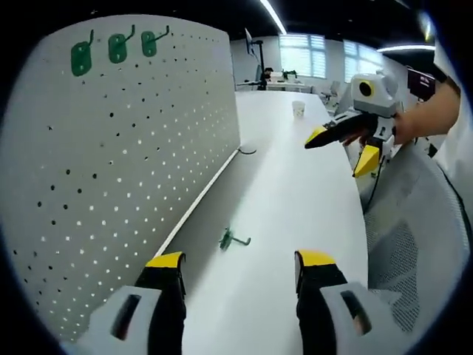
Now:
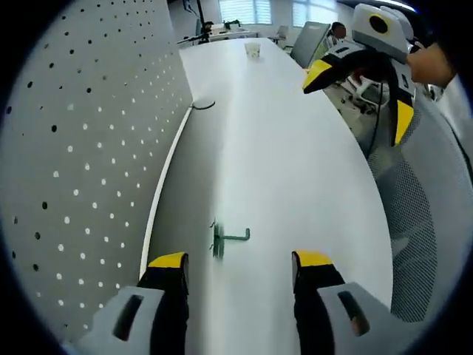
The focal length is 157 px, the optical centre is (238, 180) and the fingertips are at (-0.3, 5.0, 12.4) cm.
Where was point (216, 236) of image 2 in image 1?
[227, 235]
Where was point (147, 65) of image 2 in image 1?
[203, 104]
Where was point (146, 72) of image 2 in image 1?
[201, 110]
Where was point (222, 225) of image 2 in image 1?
[233, 229]
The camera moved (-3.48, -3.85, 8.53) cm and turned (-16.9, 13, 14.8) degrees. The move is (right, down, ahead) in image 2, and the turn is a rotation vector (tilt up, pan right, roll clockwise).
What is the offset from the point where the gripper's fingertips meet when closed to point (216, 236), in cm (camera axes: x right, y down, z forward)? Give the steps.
In image 1: (227, 235)
Lens distortion: small
With the camera's turn undone = (227, 235) rotated by (16.9, -13, -14.8) degrees = (200, 193)
Parallax in y = 193 − 236 = -43 px
Pixels from centre = 193 − 180 = 13 px
Depth = (focal length × move down − pixels from centre × move ahead) ÷ parallax = (157 × (-3.85) − 13 × 8.53) ÷ (-43) = (-604.45 − 110.89) ÷ (-43) = -715.34 ÷ (-43) = 16.6 cm
Right of the camera ≈ -2.4 cm
Down from the camera ≈ 6.3 cm
From the fingertips = (right, down, depth) − fingertips = (-2.4, 6.3, 16.6) − (-0.3, 5.0, 12.4) = (-2.1, 1.3, 4.2) cm
Would closing now pinch that exact spot? no
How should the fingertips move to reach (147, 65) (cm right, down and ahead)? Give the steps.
In image 1: (203, 104)
Lens distortion: too large to triangulate
Depth ≈ 15.1 cm
Right of the camera ≈ -13.2 cm
Down from the camera ≈ -16.6 cm
From the fingertips = (right, down, depth) − fingertips = (-13.2, -16.6, 15.1) − (-0.3, 5.0, 12.4) = (-12.9, -21.6, 2.7) cm
Would closing now pinch that exact spot? no
